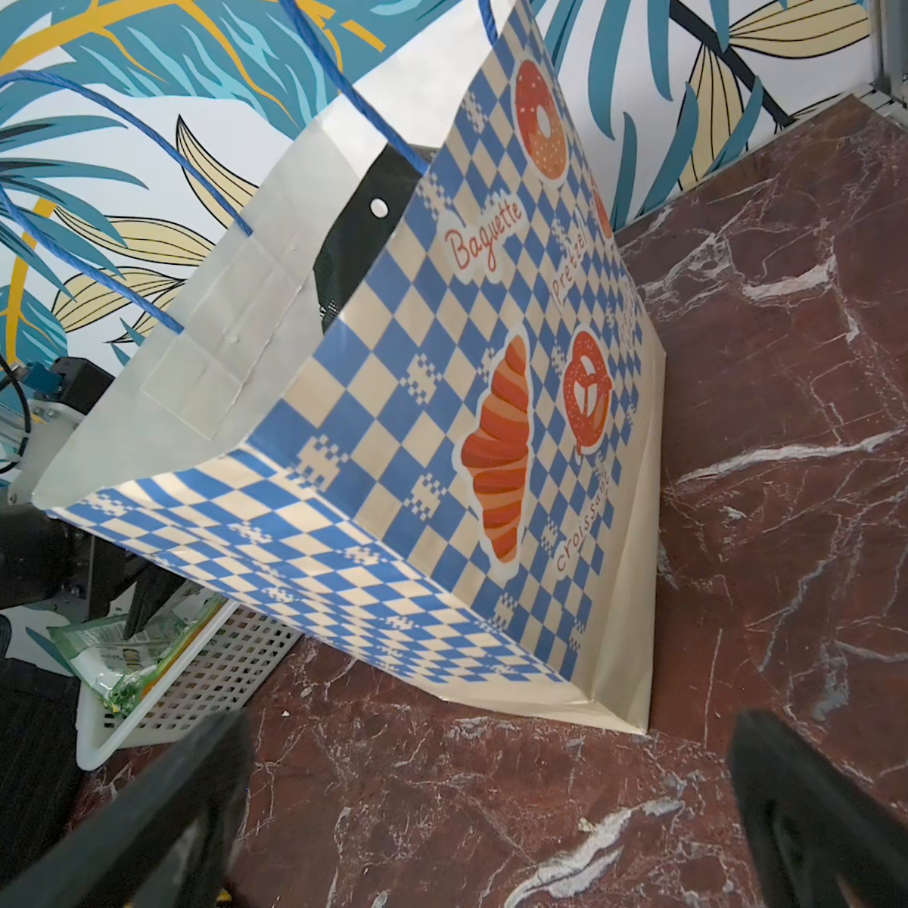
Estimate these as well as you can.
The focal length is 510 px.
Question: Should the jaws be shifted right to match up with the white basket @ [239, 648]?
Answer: nope

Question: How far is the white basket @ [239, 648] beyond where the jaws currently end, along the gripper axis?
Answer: roughly 0.27 meters

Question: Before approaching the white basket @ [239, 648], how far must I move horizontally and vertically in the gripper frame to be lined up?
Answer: 0.22 meters to the left, 0.26 meters down

